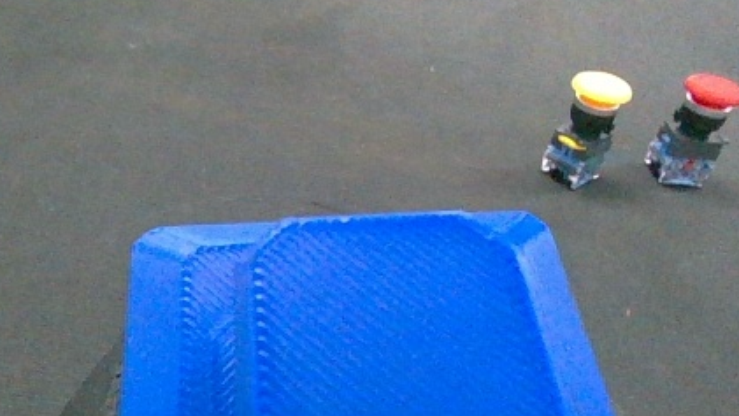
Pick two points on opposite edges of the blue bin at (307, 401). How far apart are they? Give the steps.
Real size ≈ 4.6 cm
Edges: (121, 401), (608, 401)
Apparent size = 608 - 121 = 487 px
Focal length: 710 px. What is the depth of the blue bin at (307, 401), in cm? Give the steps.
Distance from the camera = focal length · real size / apparent size = 710 · 4.6 / 487 = 6.7 cm
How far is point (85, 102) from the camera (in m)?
0.586
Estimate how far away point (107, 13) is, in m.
0.736
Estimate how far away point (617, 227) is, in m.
0.483
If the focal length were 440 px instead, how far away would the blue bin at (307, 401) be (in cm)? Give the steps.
Distance from the camera = focal length · real size / apparent size = 440 · 4.6 / 487 = 4.2 cm
